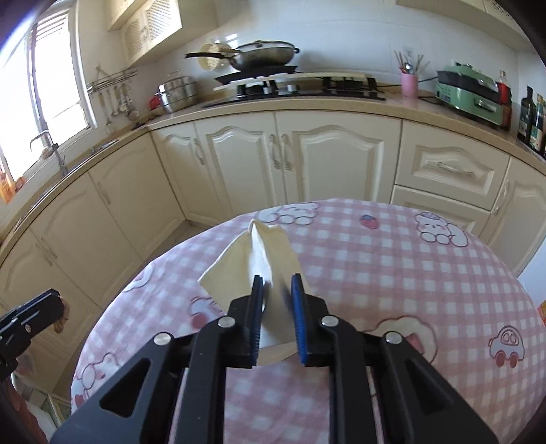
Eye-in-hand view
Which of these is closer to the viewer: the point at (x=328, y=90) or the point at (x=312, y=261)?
point at (x=312, y=261)
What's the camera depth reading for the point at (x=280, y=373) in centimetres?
13.1
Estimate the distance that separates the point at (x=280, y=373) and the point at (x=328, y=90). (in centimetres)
86.6
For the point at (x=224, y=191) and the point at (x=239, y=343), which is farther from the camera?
point at (x=224, y=191)
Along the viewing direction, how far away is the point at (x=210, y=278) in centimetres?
13.7
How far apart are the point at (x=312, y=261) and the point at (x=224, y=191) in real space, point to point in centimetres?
88.7
